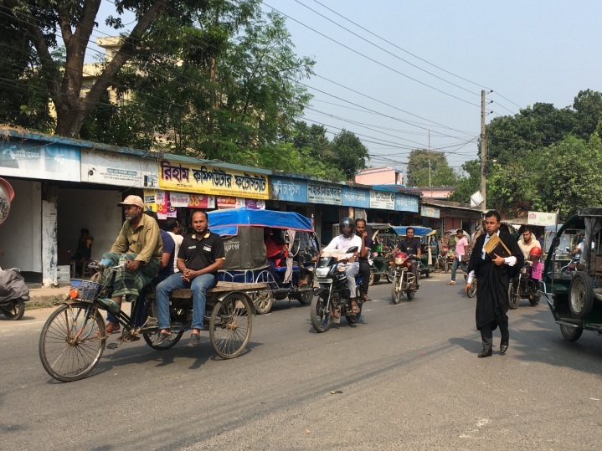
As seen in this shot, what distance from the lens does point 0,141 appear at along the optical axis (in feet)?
50.2

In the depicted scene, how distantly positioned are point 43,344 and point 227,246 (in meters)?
6.90

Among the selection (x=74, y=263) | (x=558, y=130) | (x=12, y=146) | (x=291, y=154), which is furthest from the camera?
(x=558, y=130)

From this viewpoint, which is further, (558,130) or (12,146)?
(558,130)

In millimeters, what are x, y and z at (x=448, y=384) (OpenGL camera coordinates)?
(1563, -1687, -6591)

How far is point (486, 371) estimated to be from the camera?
7.29m

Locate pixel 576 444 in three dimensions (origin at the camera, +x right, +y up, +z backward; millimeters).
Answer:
(2087, -1663, -4654)

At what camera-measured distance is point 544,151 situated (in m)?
50.0

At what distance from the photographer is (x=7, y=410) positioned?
221 inches

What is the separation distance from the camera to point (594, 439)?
4782 millimetres

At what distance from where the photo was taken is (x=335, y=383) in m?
6.60

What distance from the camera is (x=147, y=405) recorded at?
5.72 metres

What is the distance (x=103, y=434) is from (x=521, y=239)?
44.4 ft

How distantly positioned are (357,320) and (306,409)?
5.87 metres

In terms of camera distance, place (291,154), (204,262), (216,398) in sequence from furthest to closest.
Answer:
1. (291,154)
2. (204,262)
3. (216,398)

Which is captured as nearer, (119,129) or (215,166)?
(215,166)

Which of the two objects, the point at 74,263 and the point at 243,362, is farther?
the point at 74,263

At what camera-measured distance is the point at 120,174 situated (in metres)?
18.3

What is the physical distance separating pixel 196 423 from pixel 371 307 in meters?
9.29

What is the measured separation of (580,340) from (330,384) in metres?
5.27

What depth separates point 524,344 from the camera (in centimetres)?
937

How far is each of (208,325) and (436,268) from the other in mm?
23017

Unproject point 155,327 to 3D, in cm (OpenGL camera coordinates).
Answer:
(-163, -115, -719)
